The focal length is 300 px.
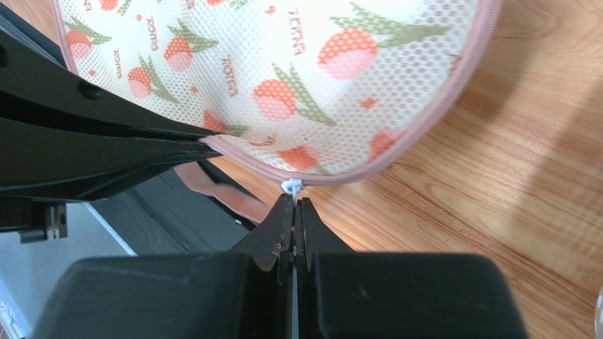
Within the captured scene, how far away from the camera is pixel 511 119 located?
0.481 ft

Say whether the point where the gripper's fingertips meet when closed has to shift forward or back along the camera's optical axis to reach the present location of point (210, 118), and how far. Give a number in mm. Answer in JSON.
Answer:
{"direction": "forward", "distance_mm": 35}

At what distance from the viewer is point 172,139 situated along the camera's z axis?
15.4 cm

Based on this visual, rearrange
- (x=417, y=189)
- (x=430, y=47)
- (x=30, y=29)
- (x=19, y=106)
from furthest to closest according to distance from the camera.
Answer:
(x=30, y=29)
(x=417, y=189)
(x=430, y=47)
(x=19, y=106)

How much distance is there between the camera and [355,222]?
0.20m

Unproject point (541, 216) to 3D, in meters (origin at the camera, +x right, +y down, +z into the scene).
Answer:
(0.118, 0.023, 0.145)

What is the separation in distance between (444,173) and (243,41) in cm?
13.2

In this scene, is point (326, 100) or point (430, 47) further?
point (326, 100)

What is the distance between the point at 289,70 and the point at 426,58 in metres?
0.07

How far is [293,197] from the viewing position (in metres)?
0.14

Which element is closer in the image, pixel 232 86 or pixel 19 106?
pixel 19 106

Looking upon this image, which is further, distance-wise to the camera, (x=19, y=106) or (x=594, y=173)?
(x=594, y=173)

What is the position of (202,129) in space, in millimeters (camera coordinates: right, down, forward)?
(-53, -22, 169)

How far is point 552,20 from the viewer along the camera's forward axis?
5.28 inches

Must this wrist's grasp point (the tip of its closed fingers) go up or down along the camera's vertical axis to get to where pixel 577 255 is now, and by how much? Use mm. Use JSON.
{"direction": "down", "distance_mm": 24}

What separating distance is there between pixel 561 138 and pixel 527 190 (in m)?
0.03

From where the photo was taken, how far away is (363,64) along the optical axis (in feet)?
0.47

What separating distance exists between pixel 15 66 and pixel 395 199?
17.8cm

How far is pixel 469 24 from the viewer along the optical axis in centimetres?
12.5

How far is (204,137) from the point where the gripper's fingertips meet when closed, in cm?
6.4

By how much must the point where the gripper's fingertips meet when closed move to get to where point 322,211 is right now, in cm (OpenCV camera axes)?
(1.8, 1.2, 5.8)

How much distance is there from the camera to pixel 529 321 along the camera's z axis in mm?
154

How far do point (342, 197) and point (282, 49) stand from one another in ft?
0.32

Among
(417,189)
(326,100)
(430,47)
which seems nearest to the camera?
(430,47)

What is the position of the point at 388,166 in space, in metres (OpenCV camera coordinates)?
(0.054, -0.001, 0.181)

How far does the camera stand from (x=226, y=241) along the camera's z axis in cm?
25.7

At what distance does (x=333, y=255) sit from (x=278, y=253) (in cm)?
4.8
